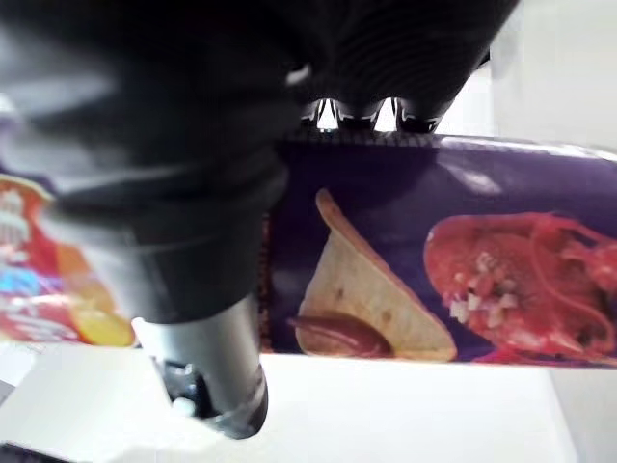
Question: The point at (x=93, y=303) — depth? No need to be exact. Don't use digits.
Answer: nine centimetres

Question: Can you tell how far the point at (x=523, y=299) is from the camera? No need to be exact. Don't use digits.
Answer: nine centimetres

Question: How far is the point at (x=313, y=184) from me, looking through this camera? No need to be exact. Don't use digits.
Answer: eight centimetres

